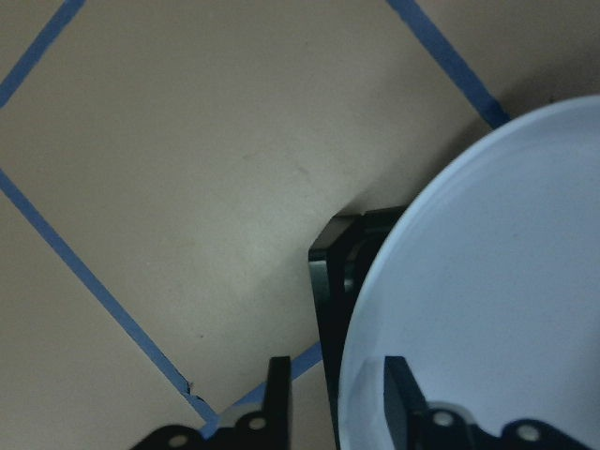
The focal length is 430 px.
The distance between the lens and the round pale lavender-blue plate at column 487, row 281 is 19cm.
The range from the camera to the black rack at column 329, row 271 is 16cm.
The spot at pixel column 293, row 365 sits 25cm from the camera.
